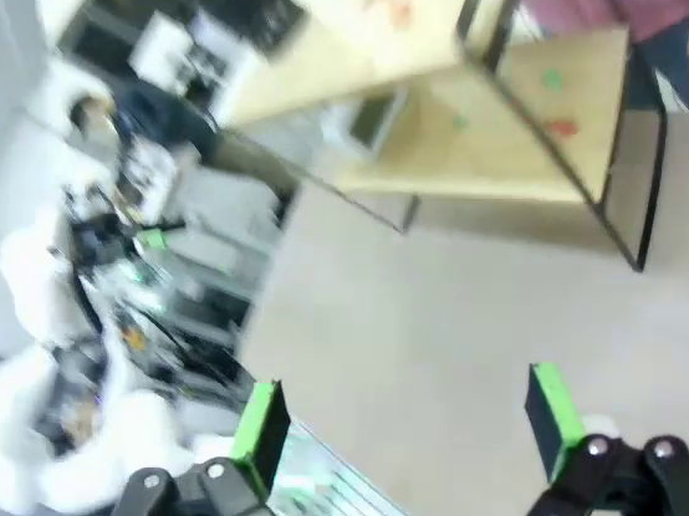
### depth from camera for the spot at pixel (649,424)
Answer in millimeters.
354 mm.

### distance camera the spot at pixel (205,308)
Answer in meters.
2.682 m.

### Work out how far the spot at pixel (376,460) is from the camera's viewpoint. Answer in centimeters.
62.9 cm.

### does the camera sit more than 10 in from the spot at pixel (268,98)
Yes.

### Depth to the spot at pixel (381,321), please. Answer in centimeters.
74.0 cm.

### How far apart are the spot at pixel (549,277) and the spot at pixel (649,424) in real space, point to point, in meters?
0.221 m.

